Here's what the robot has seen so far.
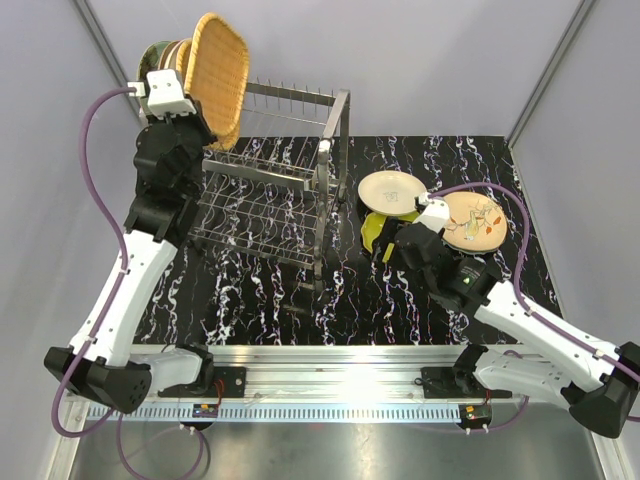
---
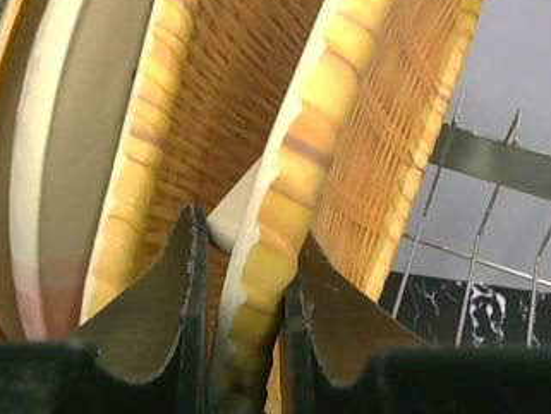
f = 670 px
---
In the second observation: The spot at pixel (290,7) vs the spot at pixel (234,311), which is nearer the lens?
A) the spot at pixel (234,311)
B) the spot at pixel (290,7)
A
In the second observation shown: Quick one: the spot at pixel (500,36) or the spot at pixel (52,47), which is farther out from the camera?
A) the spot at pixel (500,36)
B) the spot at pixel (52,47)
A
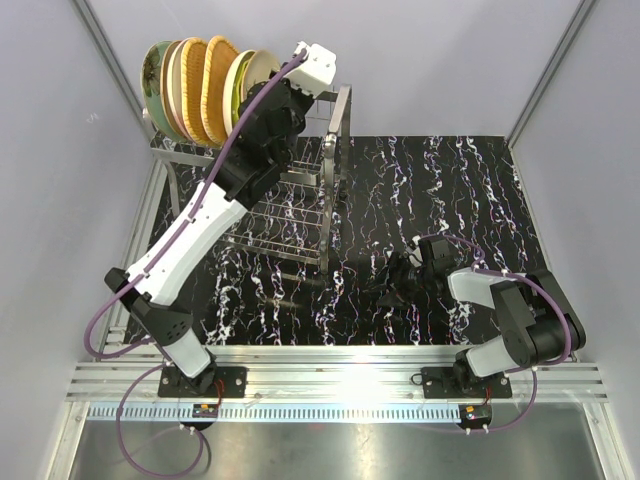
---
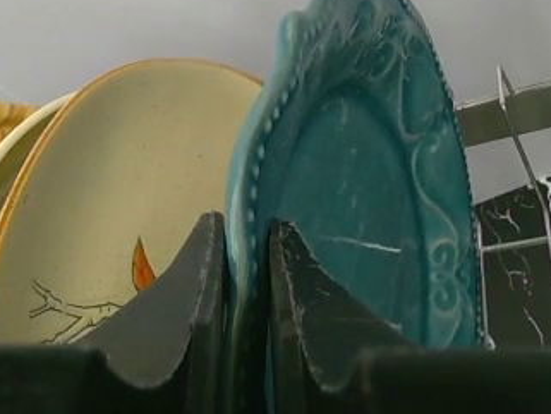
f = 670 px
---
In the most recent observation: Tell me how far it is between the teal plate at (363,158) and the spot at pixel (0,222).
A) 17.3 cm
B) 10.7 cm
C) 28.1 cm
B
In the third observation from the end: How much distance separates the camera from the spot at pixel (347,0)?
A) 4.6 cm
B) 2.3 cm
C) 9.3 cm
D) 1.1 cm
C
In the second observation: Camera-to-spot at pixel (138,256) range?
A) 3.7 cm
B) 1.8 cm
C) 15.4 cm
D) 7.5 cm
C
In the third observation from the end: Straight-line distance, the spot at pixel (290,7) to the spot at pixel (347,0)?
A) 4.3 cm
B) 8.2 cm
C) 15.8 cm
C
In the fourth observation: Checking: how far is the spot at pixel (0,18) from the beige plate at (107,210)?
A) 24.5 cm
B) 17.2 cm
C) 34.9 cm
C
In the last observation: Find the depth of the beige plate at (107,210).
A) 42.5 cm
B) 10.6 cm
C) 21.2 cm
C
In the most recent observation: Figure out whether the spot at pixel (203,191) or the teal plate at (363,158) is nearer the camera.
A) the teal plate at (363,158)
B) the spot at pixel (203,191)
A
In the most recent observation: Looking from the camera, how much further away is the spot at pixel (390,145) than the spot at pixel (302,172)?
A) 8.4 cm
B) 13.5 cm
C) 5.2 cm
C
